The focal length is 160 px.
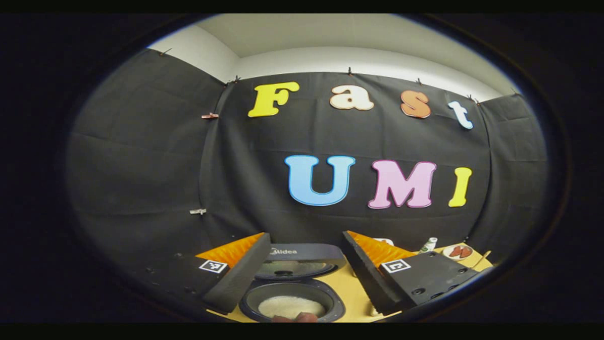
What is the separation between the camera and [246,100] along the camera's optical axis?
859 millimetres

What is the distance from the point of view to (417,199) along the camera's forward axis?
637 mm

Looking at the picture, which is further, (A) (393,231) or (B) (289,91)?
(B) (289,91)

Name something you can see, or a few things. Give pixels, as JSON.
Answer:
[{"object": "rice cooker", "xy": [292, 302]}]

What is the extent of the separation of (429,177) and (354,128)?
1.597ft

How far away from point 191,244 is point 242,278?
3.476 ft

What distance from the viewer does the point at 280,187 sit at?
31.22 inches

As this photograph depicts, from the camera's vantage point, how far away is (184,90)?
25.00 inches

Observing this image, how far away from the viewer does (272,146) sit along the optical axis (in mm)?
806

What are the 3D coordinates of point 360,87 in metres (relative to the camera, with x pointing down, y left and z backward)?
(-0.534, -0.330, -0.756)

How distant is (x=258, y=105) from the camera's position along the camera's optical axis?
0.83m

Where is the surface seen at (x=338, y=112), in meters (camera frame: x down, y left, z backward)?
(-0.334, -0.187, -0.766)

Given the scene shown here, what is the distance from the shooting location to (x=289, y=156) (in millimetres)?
792

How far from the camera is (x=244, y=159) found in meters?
0.82

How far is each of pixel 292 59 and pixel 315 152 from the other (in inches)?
31.47

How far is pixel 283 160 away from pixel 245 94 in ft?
1.83

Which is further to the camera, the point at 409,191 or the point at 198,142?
the point at 198,142

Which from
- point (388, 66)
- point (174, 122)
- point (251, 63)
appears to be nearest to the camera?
point (174, 122)
